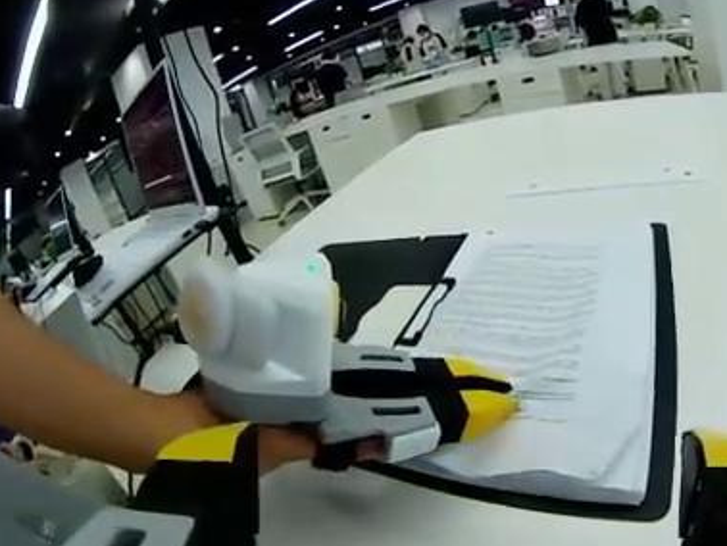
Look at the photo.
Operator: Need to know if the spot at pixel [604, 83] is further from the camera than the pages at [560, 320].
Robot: Yes.
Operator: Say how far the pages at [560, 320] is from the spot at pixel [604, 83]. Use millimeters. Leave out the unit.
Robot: 4633
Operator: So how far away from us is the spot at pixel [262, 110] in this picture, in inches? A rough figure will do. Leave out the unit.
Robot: 218
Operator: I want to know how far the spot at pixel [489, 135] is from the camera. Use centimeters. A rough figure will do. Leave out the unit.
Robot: 89
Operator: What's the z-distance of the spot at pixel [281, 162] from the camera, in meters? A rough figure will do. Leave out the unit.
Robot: 3.33
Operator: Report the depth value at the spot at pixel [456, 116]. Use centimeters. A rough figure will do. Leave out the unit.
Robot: 346
